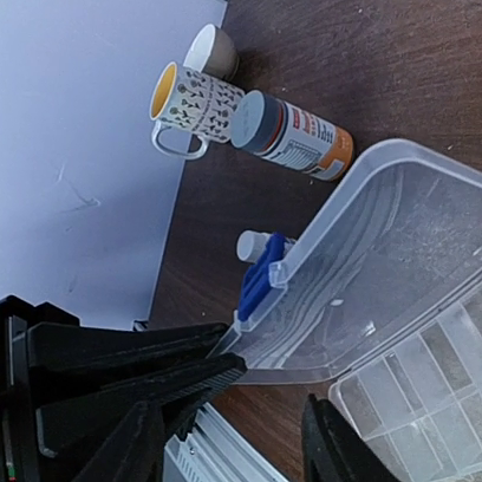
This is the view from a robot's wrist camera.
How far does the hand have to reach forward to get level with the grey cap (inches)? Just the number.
10.0
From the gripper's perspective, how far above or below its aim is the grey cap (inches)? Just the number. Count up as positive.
1.1
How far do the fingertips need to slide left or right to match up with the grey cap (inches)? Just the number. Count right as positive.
0.9
